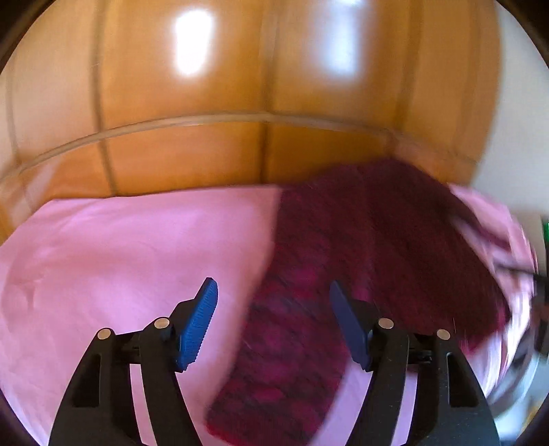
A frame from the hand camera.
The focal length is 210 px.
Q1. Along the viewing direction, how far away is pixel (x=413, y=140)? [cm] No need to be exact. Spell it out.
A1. Fifty-three centimetres.

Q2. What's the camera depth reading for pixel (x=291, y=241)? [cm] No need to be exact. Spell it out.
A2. Twenty-eight centimetres.

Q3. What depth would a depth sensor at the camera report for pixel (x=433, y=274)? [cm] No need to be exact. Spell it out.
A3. Twenty-three centimetres.

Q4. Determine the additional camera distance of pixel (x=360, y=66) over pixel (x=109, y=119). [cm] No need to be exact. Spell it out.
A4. Five centimetres.

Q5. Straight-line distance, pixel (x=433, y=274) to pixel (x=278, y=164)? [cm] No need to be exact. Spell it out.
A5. Forty centimetres.

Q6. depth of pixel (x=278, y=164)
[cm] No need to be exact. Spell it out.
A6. Forty-nine centimetres.

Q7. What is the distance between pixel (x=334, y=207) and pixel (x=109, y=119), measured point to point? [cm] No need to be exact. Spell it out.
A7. Fifty-one centimetres.

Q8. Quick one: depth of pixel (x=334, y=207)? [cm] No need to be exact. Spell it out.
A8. Thirty-three centimetres.

